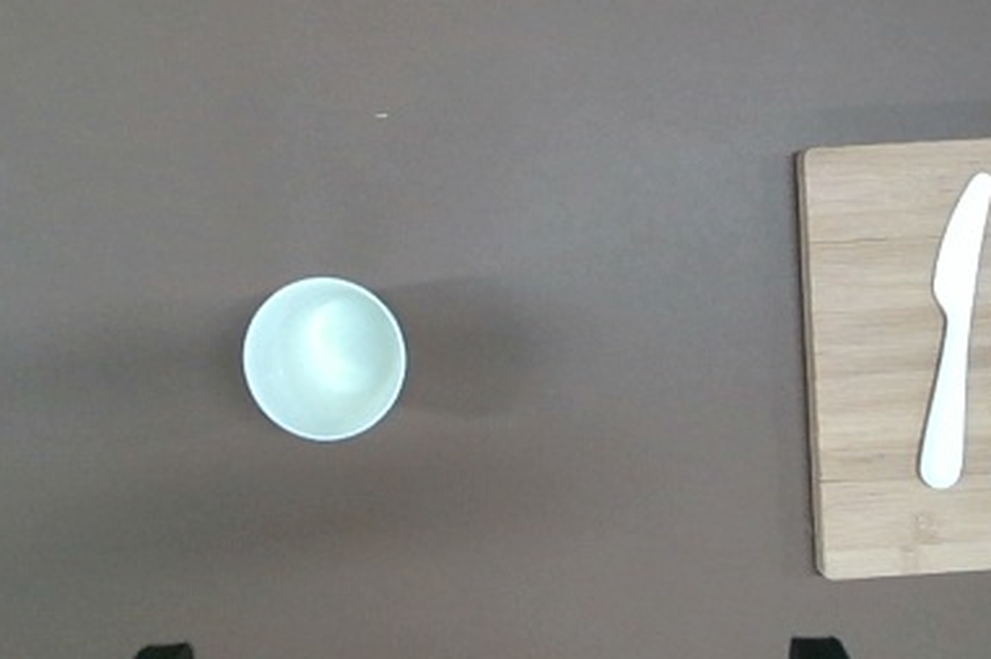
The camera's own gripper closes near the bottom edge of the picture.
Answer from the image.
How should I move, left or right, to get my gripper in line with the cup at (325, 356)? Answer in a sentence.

Relative to the end effector, the cup at (325, 356) falls on the left.

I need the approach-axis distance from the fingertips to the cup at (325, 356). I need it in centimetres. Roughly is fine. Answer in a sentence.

The forward offset of the cup at (325, 356) from the gripper's fingertips along the tool axis is 39 cm.

